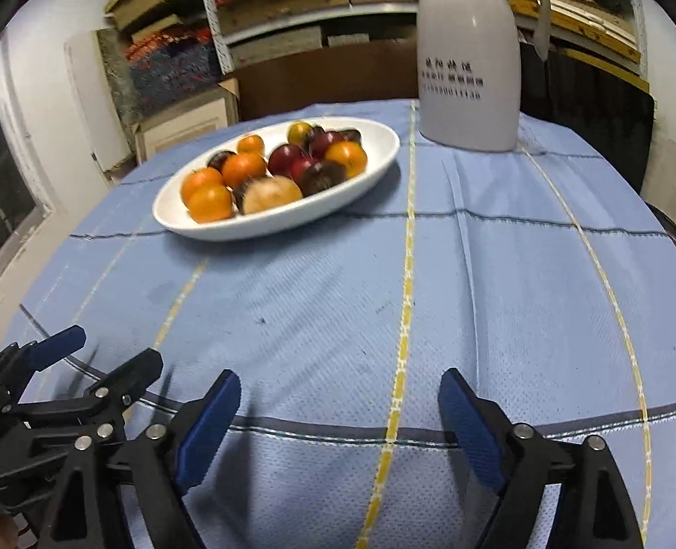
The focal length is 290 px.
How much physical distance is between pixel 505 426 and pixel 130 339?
23.1cm

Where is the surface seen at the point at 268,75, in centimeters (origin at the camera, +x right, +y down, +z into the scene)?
(-27.8, -81.1, 93.3)

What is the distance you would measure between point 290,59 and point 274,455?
1.223 metres

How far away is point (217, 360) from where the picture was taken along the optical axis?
0.150 meters

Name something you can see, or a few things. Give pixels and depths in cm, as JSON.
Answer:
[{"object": "tall white jug", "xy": [468, 71], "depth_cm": 23.6}]

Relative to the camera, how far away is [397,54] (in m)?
0.821

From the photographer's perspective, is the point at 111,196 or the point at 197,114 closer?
the point at 111,196

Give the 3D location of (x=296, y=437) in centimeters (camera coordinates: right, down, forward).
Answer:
(-1.9, 7.3, 11.4)

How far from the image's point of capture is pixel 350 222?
222 mm

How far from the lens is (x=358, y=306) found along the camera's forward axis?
163mm

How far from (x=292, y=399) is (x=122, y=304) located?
0.186 metres

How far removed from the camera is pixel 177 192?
28.2cm

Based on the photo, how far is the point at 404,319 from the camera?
0.497 feet

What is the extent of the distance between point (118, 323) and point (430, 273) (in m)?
0.243

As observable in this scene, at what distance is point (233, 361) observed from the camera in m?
0.147

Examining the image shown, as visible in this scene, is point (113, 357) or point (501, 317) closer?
point (501, 317)

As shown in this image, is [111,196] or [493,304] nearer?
[493,304]

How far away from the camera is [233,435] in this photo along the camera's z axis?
117 millimetres
